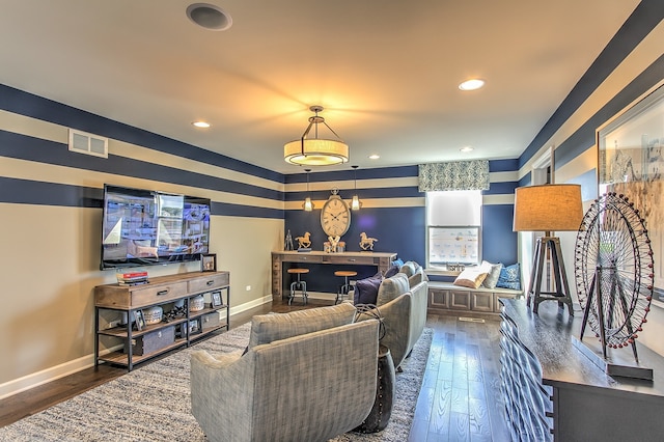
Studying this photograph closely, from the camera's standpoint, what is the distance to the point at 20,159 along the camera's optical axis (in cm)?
299

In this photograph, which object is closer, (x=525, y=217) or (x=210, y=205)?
(x=525, y=217)

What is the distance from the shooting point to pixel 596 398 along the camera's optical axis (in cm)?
129

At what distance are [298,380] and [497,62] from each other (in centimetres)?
247

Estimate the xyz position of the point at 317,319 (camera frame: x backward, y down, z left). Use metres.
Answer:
(-1.93, 0.55, 0.08)

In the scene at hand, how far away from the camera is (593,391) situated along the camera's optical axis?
1.26 metres

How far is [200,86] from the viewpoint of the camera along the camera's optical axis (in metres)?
2.87

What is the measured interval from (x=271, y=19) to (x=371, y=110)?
1708 millimetres

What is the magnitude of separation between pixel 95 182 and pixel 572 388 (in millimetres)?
4201

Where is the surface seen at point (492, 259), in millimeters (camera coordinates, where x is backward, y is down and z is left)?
(-5906, 671, -2766)

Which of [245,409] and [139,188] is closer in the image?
[245,409]

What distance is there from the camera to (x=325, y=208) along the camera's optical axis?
701cm

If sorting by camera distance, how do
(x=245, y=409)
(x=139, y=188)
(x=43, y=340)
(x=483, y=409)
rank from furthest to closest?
(x=139, y=188)
(x=43, y=340)
(x=483, y=409)
(x=245, y=409)

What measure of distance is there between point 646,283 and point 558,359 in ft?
2.13

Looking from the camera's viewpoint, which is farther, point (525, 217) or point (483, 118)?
point (483, 118)

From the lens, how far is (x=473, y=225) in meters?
6.08

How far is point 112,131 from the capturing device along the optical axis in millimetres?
3770

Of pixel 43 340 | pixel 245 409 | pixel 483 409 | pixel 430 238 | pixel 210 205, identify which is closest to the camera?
pixel 245 409

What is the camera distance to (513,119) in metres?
3.75

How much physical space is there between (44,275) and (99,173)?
112cm

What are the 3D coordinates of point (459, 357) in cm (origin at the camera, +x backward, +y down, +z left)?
(-370, 147, -137)

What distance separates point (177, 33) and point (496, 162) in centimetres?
539

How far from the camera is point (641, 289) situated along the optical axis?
1.65m
